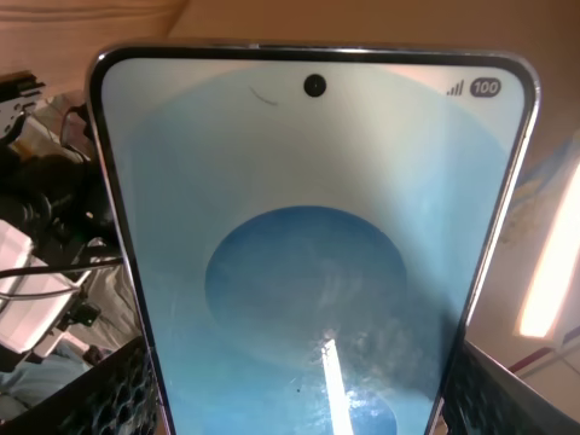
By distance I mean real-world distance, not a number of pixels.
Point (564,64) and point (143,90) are 932 millimetres apart.
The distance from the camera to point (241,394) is 88 millimetres.
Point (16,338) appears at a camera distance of 490 millimetres.
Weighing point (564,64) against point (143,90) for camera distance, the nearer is point (143,90).
